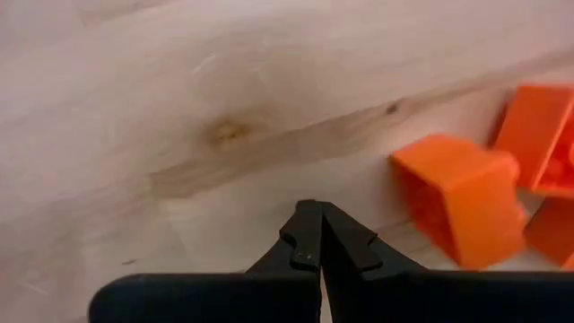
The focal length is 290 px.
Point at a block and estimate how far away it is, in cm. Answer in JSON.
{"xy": [534, 137], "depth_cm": 9.5}
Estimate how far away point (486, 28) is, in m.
0.087
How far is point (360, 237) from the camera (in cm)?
7.3
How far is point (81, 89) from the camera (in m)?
0.082
